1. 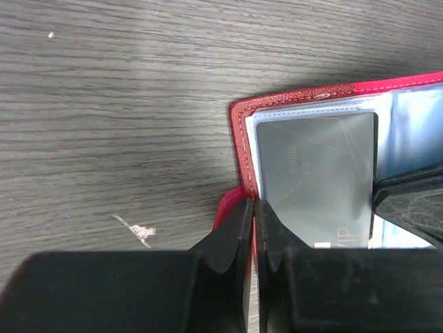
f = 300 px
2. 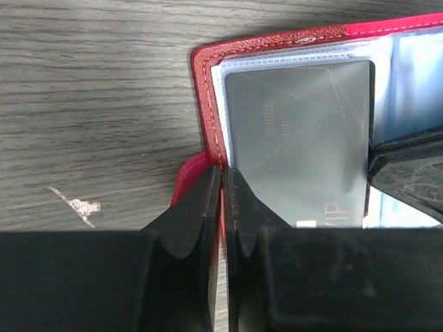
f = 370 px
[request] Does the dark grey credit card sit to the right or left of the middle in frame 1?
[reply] Right.
